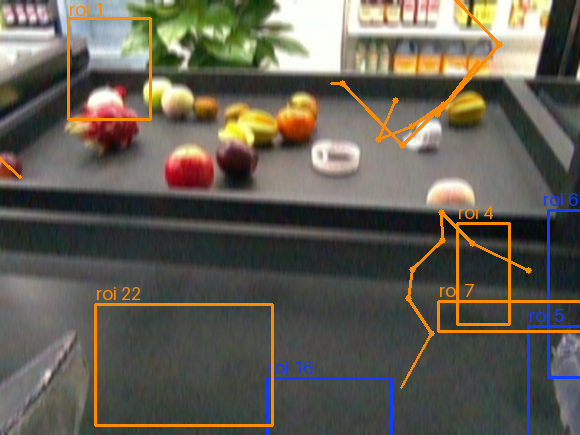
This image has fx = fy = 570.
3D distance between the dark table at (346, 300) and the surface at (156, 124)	0.8 metres
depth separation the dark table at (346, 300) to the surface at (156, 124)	0.6 metres
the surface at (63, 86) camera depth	1.5 metres
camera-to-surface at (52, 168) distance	1.2 metres
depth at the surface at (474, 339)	0.7 metres
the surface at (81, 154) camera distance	1.2 metres
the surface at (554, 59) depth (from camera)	1.8 metres
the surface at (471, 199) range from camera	1.0 metres
